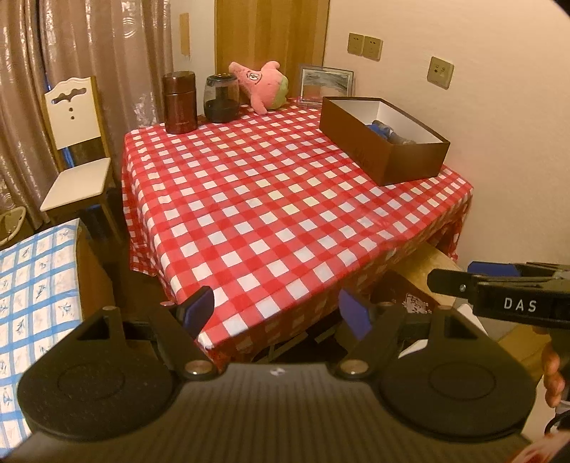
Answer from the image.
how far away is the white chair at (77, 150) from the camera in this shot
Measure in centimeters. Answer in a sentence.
The white chair at (77, 150) has a depth from the camera of 131.4 cm.
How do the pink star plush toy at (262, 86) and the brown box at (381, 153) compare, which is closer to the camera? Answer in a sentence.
Of the pink star plush toy at (262, 86) and the brown box at (381, 153), the camera is closer to the brown box.
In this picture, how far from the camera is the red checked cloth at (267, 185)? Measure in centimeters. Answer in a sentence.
The distance between the lens and the red checked cloth at (267, 185) is 59.3 cm.
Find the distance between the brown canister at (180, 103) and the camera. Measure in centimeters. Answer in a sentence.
As far as I can tell, the brown canister at (180, 103) is 71.6 cm from the camera.
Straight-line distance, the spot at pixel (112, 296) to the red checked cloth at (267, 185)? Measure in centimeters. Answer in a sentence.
The spot at pixel (112, 296) and the red checked cloth at (267, 185) are 102.1 cm apart.
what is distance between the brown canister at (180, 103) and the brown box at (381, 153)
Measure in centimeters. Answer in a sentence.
The real-world distance between the brown canister at (180, 103) and the brown box at (381, 153) is approximately 59.6 cm.
